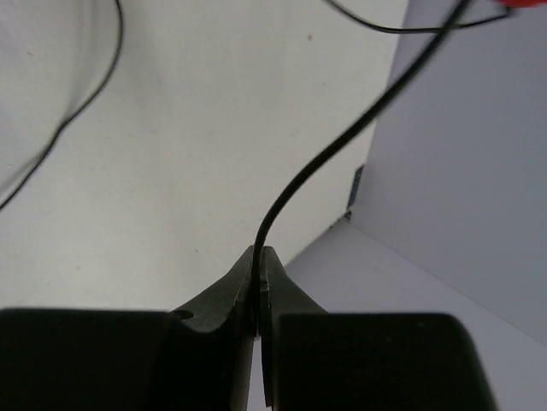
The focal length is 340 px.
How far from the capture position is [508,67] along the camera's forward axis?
0.422 meters

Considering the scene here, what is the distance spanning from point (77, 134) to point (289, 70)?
0.228 meters

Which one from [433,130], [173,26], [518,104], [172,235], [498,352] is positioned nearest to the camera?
[173,26]

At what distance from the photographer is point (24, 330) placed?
0.032 m

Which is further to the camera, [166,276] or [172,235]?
[166,276]

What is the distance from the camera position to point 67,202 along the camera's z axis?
25.3 cm

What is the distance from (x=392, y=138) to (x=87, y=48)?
504 mm

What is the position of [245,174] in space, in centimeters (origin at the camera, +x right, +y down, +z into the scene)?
(-3.4, -4.4, 40.7)

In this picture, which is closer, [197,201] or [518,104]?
[197,201]

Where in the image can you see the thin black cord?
(340, 142)

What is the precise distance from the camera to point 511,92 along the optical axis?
434 millimetres

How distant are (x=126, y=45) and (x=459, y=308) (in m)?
0.675

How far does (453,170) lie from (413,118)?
10.8 centimetres

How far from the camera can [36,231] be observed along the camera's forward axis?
0.246m

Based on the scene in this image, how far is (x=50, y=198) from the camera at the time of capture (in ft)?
0.793

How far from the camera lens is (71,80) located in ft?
0.696

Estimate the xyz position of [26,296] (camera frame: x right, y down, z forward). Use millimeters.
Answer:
(-200, 69, 267)

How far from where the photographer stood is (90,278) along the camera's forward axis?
1.010 feet
